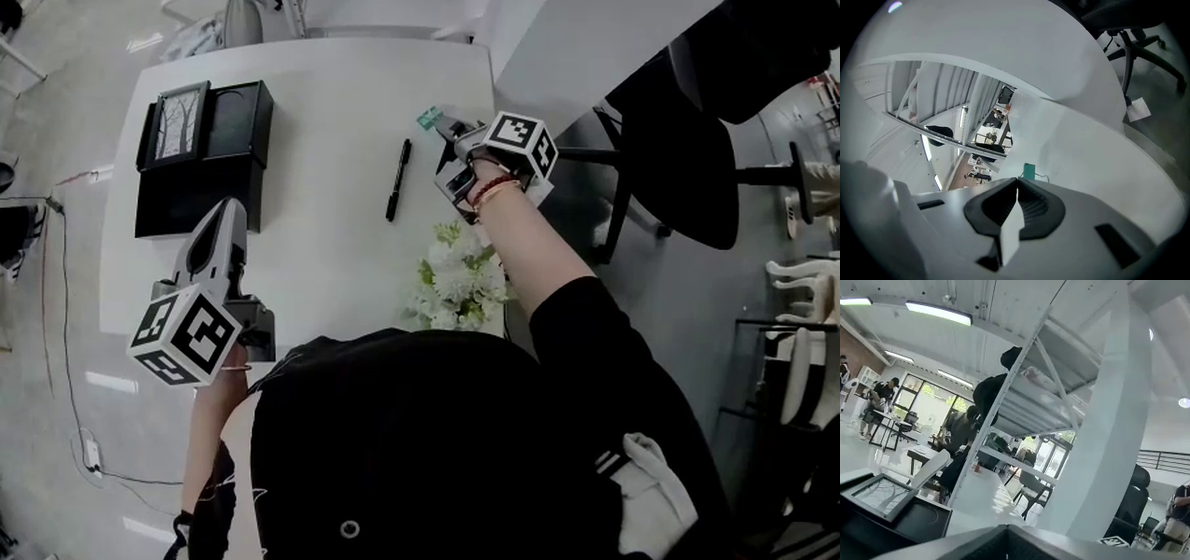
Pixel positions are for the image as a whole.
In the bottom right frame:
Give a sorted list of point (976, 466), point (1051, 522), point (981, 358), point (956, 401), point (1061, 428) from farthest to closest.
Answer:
point (956, 401), point (981, 358), point (976, 466), point (1061, 428), point (1051, 522)

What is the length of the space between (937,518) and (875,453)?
10.078 ft

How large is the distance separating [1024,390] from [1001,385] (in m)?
0.216

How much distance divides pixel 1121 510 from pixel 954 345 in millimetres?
4101

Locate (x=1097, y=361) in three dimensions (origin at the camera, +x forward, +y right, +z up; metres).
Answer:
(0.925, 0.563, 0.424)

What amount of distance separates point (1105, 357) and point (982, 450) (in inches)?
36.44

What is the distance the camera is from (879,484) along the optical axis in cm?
21.2

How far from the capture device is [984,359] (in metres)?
3.390

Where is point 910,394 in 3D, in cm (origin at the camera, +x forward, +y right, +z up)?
(385.5, -322.4, 96.3)

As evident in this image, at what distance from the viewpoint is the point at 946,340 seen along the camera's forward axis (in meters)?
3.045

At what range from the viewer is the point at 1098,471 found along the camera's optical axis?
1.568 ft

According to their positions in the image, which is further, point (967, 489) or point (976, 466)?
point (976, 466)

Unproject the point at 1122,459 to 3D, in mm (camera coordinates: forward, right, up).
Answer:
(518, 467, -146)

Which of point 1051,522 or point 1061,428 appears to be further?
point 1061,428

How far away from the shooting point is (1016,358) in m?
1.013

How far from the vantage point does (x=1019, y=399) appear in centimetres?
103.1

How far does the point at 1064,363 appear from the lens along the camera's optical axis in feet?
3.569

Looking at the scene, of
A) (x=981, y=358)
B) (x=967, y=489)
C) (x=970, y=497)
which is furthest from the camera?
(x=981, y=358)

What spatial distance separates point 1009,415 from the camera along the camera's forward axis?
151.3cm

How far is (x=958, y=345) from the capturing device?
311.4 cm

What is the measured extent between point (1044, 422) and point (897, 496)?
3.824 ft

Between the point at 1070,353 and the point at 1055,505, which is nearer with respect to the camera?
the point at 1055,505

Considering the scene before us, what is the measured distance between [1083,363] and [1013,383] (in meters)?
0.550
